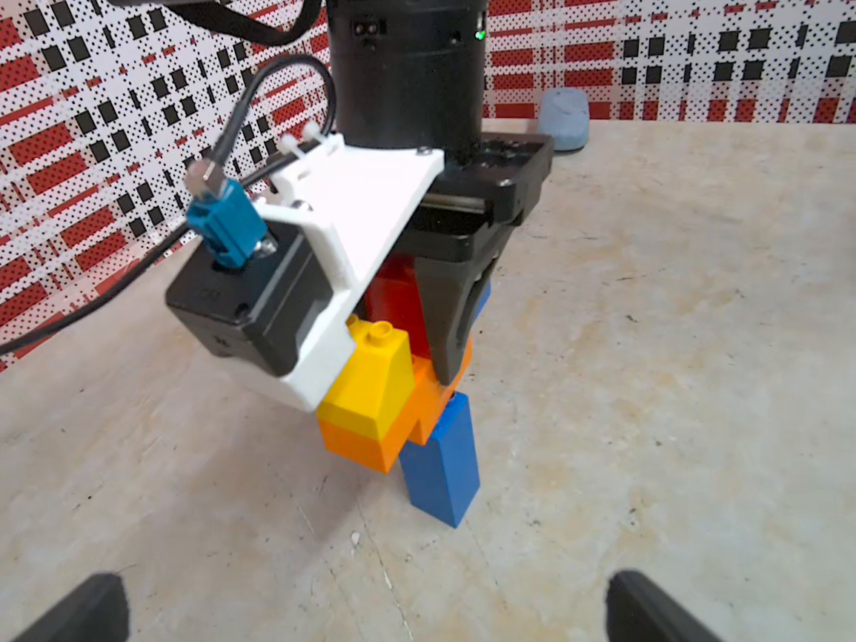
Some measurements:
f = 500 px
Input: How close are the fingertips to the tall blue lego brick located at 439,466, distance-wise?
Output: The tall blue lego brick located at 439,466 sits 0.174m from the gripper's fingertips.
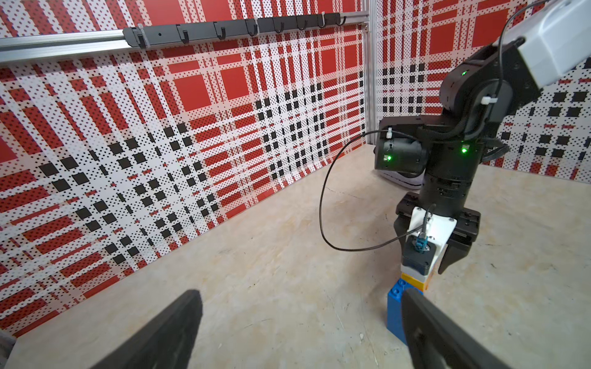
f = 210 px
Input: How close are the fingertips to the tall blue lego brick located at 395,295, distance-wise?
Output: The tall blue lego brick located at 395,295 sits 0.229m from the gripper's fingertips.
